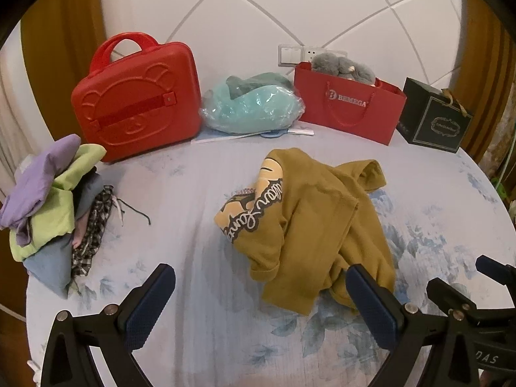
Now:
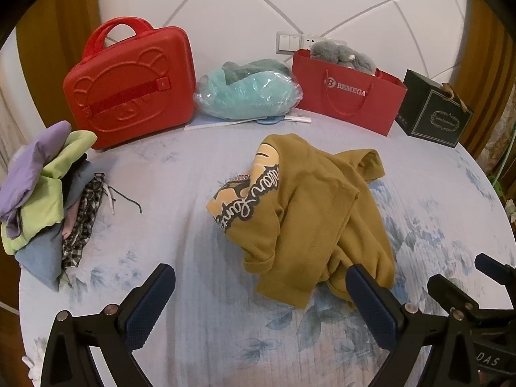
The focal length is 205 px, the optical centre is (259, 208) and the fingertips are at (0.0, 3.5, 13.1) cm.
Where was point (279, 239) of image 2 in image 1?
[283, 249]
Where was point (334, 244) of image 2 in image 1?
[335, 253]
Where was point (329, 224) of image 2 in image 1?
[331, 234]
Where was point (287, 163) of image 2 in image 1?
[290, 176]
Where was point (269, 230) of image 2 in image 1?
[273, 240]
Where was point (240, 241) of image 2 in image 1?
[247, 251]
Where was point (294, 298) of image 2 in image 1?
[298, 305]
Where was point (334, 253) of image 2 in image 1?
[335, 261]
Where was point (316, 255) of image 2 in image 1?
[319, 263]
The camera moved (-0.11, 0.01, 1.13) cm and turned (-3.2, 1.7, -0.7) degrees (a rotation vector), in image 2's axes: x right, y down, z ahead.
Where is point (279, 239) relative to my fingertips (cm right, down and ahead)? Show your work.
Same point in image 1: (283, 249)
Lens distortion: small
Without the rotation = (283, 249) rotated by (3.2, -1.7, 0.7) degrees = (276, 237)
Disparity in x = 276 − 279 = -3 px, too small to triangulate
Depth by eye ≈ 19.9 cm
Right of the camera = (x − centre x) × depth ÷ focal length = (279 − 259) × 19.9 ÷ 205 = 1.9 cm
Down from the camera = (y − centre y) × depth ÷ focal length = (239 − 208) × 19.9 ÷ 205 = 3.0 cm
Offset = (right, down, depth) − fingertips = (1.9, 3.0, 19.9) − (0.0, 3.5, 13.1) = (1.9, -0.5, 6.8) cm
Between the fingers? no
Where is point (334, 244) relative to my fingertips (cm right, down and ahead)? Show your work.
Same point in image 1: (335, 253)
Lens distortion: small
Without the rotation = (335, 253) rotated by (3.2, -1.7, 0.7) degrees = (327, 242)
Disparity in x = 327 − 334 = -7 px, too small to triangulate
Depth by eye ≈ 17.6 cm
Right of the camera ≈ 6.8 cm
Down from the camera ≈ 3.3 cm
Offset = (right, down, depth) − fingertips = (6.8, 3.3, 17.6) − (0.0, 3.5, 13.1) = (6.8, -0.2, 4.5) cm
Between the fingers? no
